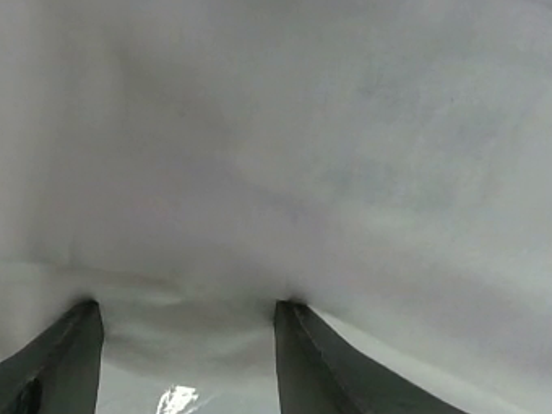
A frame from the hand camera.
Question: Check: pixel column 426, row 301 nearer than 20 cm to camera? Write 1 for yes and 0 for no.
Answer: 1

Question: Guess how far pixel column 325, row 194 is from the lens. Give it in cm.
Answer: 14.0 cm

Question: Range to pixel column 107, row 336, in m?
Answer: 0.151 m

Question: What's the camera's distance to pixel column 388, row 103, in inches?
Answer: 5.2 in

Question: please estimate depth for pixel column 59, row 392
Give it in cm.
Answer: 9.7 cm

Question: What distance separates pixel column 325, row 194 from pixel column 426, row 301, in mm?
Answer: 40 mm

